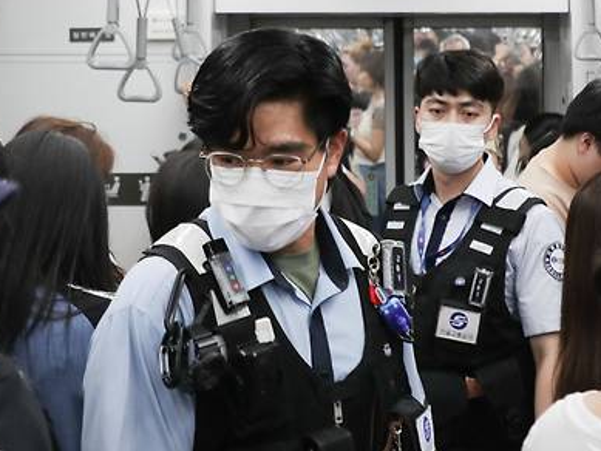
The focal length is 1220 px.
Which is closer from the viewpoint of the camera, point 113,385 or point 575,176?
point 113,385

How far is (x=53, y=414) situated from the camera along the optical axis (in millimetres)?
2241

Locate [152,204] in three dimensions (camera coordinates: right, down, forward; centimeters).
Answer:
(-37, -5, 305)

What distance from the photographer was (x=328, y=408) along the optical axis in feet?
6.54

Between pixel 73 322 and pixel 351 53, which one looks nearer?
pixel 73 322

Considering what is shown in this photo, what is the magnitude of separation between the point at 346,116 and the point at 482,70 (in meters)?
1.42

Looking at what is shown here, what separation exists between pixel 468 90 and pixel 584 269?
1327 millimetres

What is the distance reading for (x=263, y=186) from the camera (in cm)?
203

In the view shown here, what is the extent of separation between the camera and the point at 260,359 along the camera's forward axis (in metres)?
1.84

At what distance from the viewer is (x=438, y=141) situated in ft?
11.1

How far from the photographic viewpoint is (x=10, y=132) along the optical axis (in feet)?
20.2

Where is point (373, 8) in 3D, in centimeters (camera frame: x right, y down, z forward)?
(36, -106, 597)

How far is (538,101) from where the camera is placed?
6.34 meters

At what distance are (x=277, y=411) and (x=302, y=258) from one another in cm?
33

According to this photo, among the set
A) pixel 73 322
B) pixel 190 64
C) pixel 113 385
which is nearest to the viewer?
pixel 113 385

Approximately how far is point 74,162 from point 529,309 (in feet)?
3.95

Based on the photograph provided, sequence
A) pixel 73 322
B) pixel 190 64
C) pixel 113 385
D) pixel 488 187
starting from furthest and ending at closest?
1. pixel 190 64
2. pixel 488 187
3. pixel 73 322
4. pixel 113 385

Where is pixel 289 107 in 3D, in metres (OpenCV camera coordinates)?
(-0.02, -0.20, 2.03)

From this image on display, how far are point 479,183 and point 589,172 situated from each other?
42 centimetres

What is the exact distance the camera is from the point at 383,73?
6277 millimetres

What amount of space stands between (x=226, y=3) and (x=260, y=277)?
4147mm

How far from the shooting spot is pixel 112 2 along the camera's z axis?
4788mm

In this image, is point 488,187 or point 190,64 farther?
point 190,64
